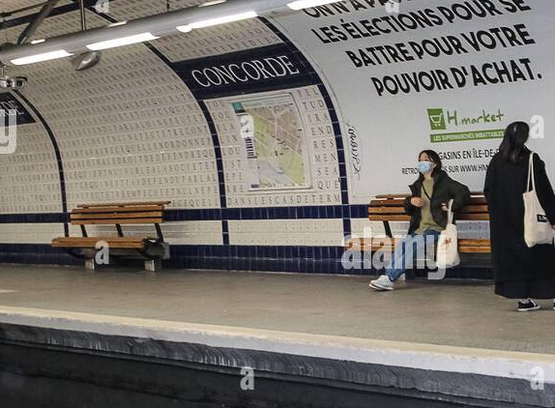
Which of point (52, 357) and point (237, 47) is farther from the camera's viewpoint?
point (237, 47)

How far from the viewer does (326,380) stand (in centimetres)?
852

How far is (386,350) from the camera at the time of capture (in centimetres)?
804

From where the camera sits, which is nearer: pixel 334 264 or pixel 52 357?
pixel 52 357

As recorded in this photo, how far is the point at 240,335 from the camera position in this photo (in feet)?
30.7

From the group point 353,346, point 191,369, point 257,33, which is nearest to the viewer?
point 353,346

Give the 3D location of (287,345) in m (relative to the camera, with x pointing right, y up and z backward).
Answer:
(0.07, -1.00, -8.81)

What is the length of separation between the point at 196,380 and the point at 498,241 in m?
2.67

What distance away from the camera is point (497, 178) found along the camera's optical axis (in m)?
10.1

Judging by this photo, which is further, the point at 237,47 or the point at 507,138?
the point at 237,47

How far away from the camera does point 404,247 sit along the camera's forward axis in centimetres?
1220

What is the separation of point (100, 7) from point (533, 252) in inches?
274

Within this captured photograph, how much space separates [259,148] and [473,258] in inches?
152

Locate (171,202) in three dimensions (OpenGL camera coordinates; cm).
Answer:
(-143, 1, -1723)

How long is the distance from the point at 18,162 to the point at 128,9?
261 inches

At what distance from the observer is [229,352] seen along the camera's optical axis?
941 centimetres

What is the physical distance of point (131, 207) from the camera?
17653mm

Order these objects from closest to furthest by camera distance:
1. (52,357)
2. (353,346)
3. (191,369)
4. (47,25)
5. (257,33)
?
(353,346)
(191,369)
(52,357)
(257,33)
(47,25)

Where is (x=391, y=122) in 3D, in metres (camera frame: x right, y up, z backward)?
(1.21, 0.87, -13.31)

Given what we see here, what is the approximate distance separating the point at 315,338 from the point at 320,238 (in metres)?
6.04

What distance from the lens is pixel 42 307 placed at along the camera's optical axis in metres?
12.7

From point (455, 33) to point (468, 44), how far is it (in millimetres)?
162

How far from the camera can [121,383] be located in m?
10.8
